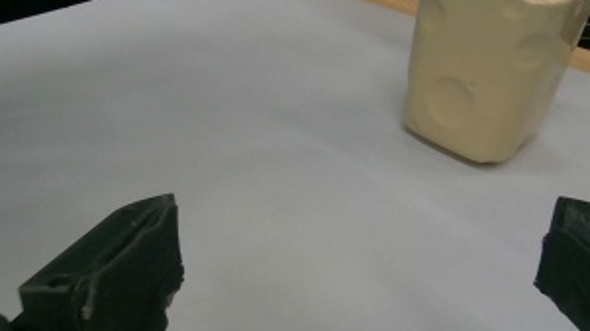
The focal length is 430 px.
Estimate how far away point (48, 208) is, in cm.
25.6
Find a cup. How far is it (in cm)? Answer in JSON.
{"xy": [494, 55], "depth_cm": 22.9}
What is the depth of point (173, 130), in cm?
31.3
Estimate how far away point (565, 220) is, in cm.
8.2
